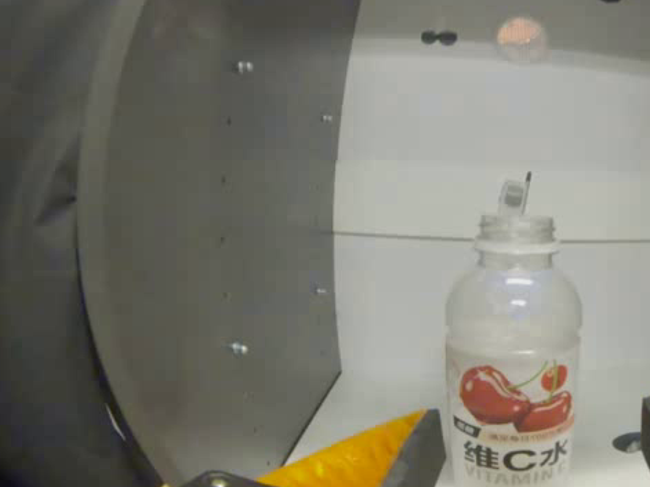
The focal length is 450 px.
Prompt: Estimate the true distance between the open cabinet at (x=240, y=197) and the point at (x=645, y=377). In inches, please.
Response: 17.3 inches.

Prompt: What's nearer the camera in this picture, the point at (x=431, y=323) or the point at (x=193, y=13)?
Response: The point at (x=193, y=13).

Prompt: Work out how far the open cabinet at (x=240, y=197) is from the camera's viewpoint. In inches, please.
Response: 10.4 inches.

